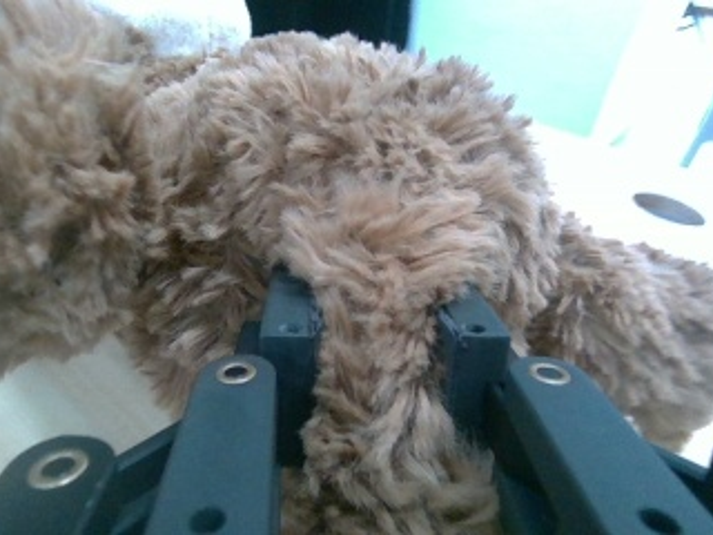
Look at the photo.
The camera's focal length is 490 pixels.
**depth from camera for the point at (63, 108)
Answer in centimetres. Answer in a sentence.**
The camera is 8.3 centimeters from the point at (63, 108).

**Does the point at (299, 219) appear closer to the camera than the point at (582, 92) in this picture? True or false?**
True

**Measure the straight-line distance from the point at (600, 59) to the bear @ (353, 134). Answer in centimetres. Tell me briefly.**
Straight line: 174.8 centimeters.

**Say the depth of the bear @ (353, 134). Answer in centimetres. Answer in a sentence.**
Its depth is about 9.5 centimeters.

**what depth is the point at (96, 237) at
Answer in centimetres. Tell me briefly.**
Roughly 8.7 centimeters.

